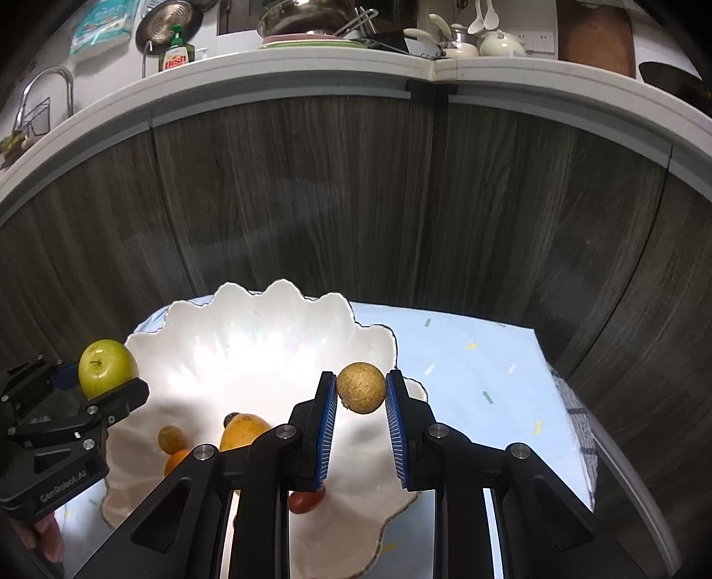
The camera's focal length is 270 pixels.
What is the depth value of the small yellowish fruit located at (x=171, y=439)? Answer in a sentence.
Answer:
The small yellowish fruit located at (x=171, y=439) sits 0.175 m from the camera.
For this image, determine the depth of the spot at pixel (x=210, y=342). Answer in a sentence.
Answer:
The distance from the camera to the spot at pixel (x=210, y=342) is 0.257 m.
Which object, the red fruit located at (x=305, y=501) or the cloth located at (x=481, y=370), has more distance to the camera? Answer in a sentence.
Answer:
Of the pair the red fruit located at (x=305, y=501) and the cloth located at (x=481, y=370), the one farther out is the cloth.
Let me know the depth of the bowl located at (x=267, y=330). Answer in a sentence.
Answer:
The distance from the camera to the bowl located at (x=267, y=330) is 0.271 m.
